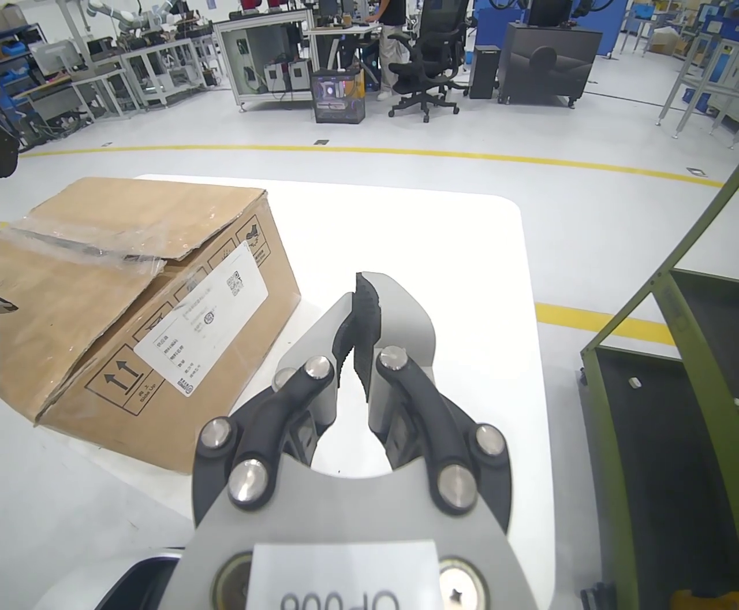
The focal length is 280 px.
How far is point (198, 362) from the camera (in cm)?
23.1
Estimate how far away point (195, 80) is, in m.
4.004
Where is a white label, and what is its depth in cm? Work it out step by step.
Pixel: (202, 324)
Opposite edges: (159, 374), (260, 273)
Size in pixels = √((260 − 159)² + (374 − 273)²) = 143 px
True size ≈ 12.1 cm
Distance from the camera = focal length × true size / size in pixels = 280 × 12.1 / 143 = 23.7 cm
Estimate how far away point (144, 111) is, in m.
3.752
